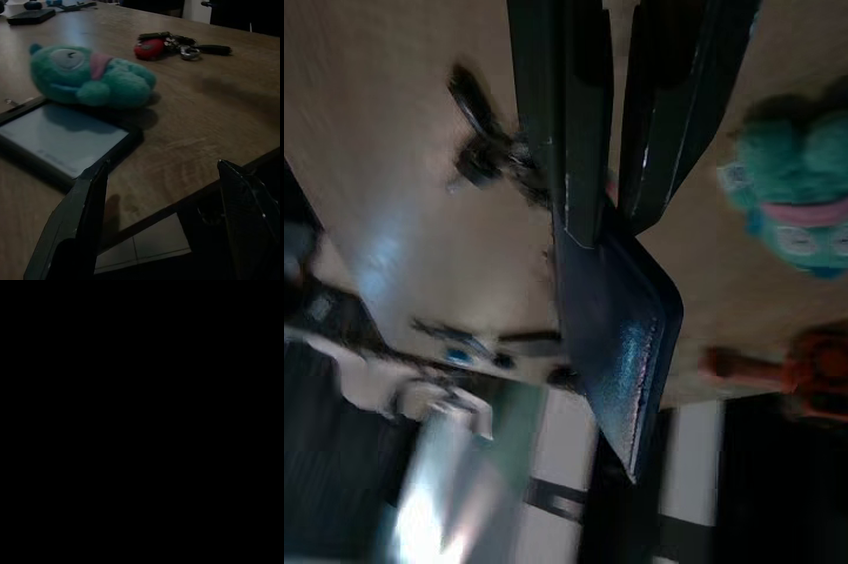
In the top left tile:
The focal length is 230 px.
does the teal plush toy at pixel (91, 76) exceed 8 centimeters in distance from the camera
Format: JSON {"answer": true}
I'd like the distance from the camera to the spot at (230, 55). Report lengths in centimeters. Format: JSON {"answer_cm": 32.1}
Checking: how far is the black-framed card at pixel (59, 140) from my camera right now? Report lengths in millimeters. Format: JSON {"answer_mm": 161}
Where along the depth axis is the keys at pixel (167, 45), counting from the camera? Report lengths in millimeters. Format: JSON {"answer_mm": 330}
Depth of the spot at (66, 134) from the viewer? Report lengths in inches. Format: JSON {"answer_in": 6.5}
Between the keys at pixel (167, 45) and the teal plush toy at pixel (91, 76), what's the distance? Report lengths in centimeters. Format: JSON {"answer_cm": 18.9}
